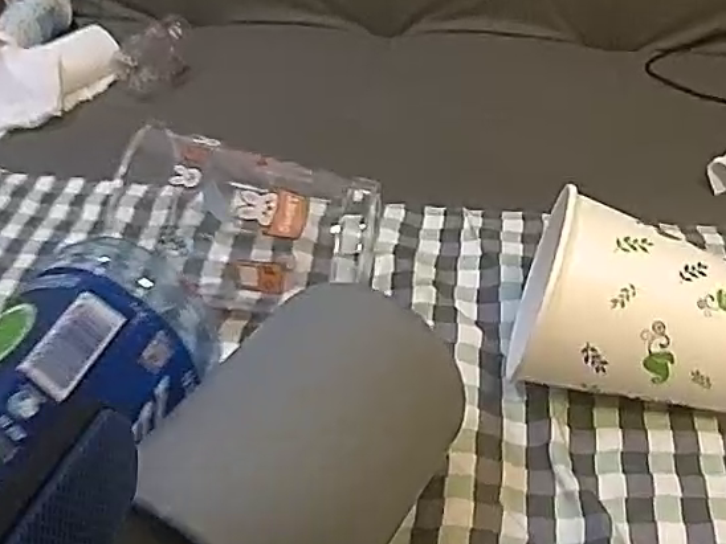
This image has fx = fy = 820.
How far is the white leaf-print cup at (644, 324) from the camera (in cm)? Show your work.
Real size ≈ 5.7 cm
Edges: (622, 397), (673, 237)
Size in pixels = sqrt((673 - 622)^2 + (397 - 237)^2) = 168 px
Distance from the camera = focal length * real size / size in pixels = 820 * 5.7 / 168 = 27.8 cm
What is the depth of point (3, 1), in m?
0.963
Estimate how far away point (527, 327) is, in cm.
27.5
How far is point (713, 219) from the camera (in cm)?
74.4
